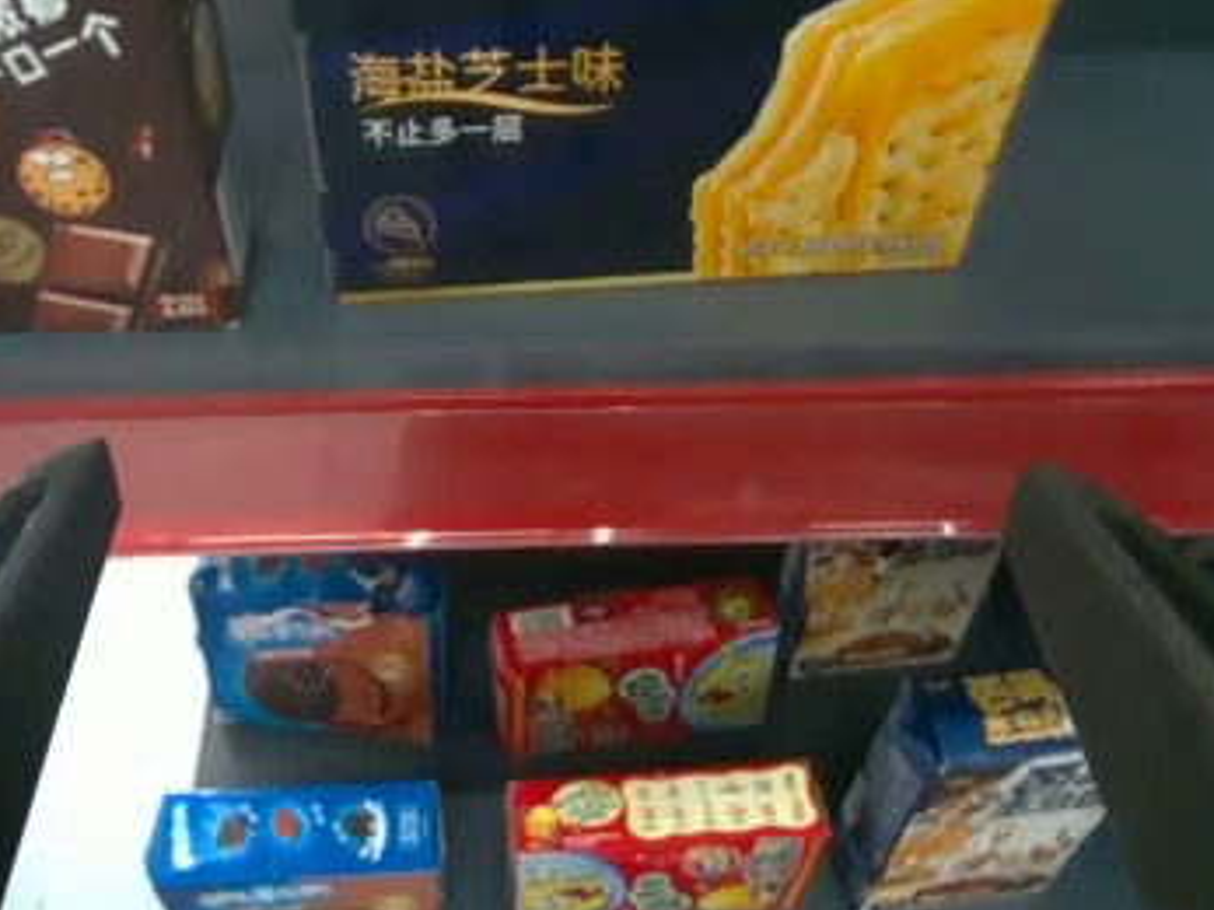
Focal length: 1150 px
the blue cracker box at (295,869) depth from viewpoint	0.514 m
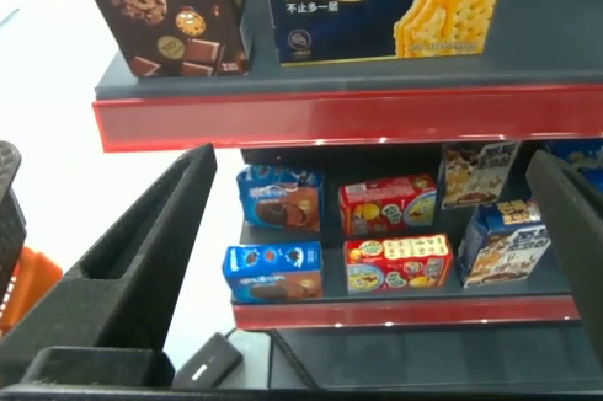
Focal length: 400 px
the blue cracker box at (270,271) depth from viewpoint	0.536 m
